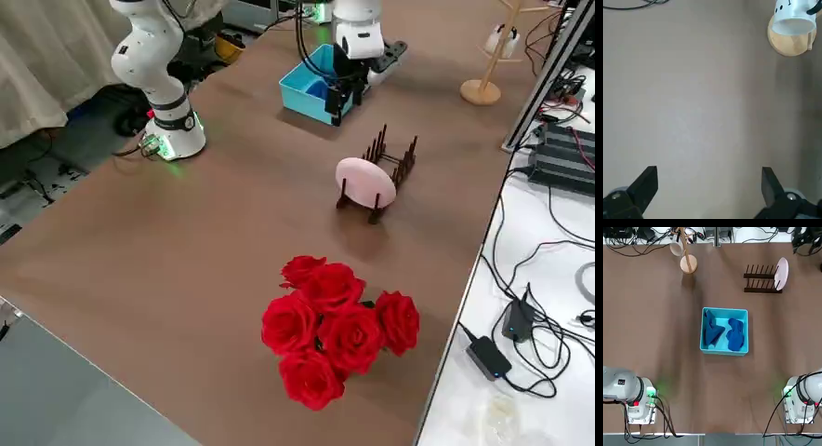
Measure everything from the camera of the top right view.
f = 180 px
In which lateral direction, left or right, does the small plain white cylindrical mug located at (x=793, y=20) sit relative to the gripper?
Right.

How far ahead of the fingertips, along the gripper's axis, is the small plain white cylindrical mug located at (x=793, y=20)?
24.6 cm.

